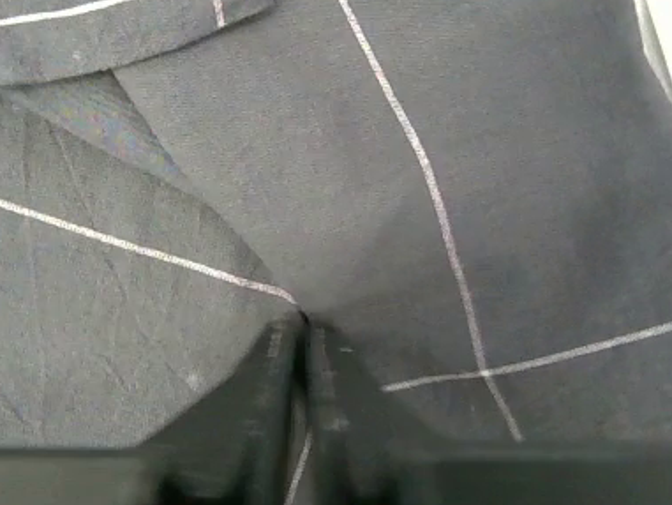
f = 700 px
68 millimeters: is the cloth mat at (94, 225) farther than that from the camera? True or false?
true

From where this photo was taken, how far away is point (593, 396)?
The depth is 13.5 centimeters.

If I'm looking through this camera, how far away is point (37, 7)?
Maybe 12.7 centimeters.

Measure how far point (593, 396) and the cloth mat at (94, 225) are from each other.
About 10.8 centimeters apart.

